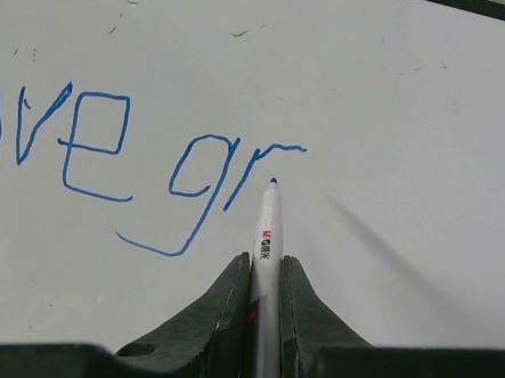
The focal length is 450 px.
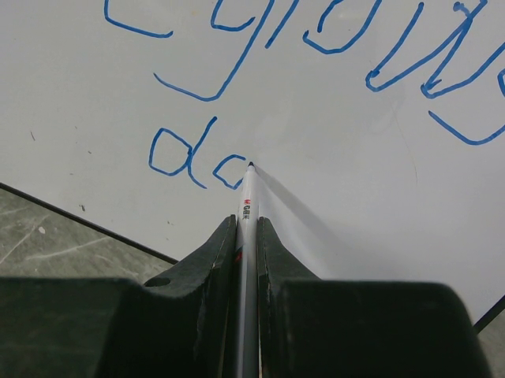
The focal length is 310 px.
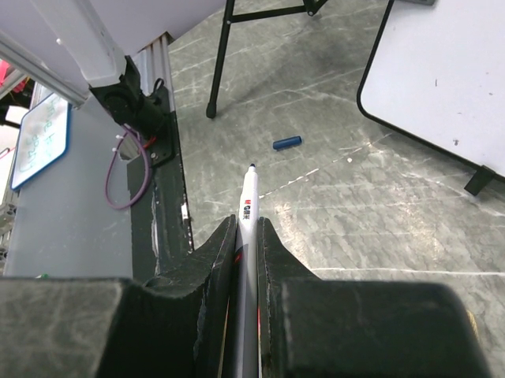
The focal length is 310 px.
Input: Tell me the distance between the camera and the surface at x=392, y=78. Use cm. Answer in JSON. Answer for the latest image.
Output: {"answer_cm": 35.1}
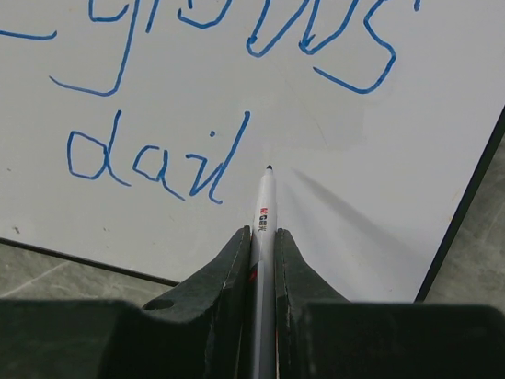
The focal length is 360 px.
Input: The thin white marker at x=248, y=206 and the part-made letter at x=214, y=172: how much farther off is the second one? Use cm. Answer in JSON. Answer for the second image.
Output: {"answer_cm": 4.8}
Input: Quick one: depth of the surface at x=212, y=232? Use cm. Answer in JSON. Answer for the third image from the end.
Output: {"answer_cm": 21.9}
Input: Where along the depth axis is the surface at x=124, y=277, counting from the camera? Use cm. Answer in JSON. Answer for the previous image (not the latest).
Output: {"answer_cm": 49.9}
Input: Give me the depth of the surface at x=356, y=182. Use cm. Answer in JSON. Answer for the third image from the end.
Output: {"answer_cm": 17.8}
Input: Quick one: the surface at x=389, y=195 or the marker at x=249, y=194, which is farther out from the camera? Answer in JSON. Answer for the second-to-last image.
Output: {"answer": "surface at x=389, y=195"}
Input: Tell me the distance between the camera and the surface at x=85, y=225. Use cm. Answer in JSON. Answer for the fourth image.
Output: {"answer_cm": 25.8}
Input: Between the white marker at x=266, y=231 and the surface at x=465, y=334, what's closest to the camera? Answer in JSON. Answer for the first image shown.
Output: {"answer": "white marker at x=266, y=231"}
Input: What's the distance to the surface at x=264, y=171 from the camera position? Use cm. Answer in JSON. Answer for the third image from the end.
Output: {"answer_cm": 18.9}
